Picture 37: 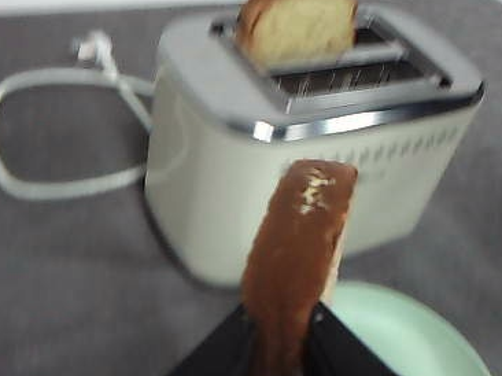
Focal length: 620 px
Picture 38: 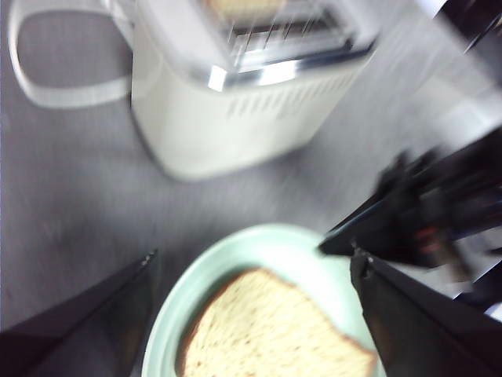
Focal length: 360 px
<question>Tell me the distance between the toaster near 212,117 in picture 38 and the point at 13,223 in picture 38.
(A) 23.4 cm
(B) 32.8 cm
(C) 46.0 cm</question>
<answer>A</answer>
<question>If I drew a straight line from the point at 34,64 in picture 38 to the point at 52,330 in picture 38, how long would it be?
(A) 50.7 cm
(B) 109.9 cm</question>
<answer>A</answer>
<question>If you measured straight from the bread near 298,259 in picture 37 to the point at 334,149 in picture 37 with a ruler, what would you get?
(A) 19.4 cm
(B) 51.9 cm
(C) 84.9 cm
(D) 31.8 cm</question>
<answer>D</answer>
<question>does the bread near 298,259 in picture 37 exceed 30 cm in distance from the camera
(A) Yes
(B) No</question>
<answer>B</answer>
